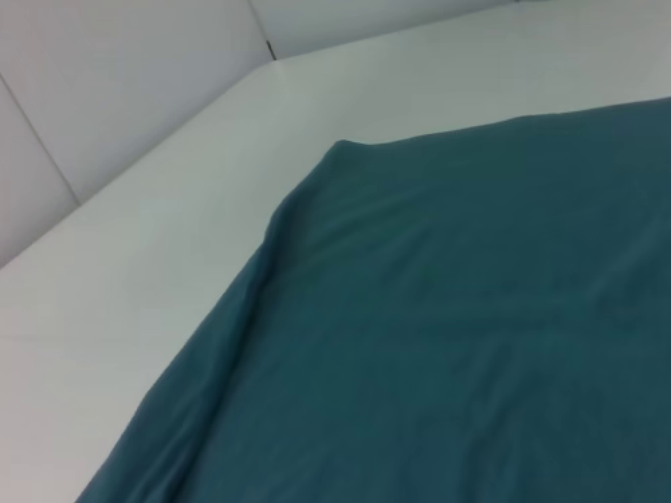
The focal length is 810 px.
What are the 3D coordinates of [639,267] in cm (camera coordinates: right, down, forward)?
(15.5, 0.8, 41.3)

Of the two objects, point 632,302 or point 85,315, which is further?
point 85,315

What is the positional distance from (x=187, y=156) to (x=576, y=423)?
658 millimetres

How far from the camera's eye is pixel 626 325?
38.0cm

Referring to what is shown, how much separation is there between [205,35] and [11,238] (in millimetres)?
380

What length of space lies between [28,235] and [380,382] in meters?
0.58

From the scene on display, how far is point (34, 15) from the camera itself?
0.88 m

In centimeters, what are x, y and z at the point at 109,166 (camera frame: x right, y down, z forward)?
(-26.1, -9.8, 95.4)

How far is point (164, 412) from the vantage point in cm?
46.5

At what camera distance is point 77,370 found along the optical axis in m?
0.57

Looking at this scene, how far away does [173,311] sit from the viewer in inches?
23.15

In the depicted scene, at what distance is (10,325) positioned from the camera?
691 mm

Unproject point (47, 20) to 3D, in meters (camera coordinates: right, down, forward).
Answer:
(-0.309, -0.249, 0.892)

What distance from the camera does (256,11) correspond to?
112.8 centimetres

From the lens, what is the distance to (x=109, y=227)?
0.81 m

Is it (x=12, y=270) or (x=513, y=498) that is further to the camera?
(x=12, y=270)

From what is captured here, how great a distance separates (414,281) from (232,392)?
4.92 inches

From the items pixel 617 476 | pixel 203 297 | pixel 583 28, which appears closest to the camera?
pixel 617 476

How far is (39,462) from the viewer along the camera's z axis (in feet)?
1.60

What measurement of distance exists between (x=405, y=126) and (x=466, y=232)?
0.763 feet

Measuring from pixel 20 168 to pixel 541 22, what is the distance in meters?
0.56

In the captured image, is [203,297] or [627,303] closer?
[627,303]

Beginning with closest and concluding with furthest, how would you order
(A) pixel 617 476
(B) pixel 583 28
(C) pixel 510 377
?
(A) pixel 617 476
(C) pixel 510 377
(B) pixel 583 28
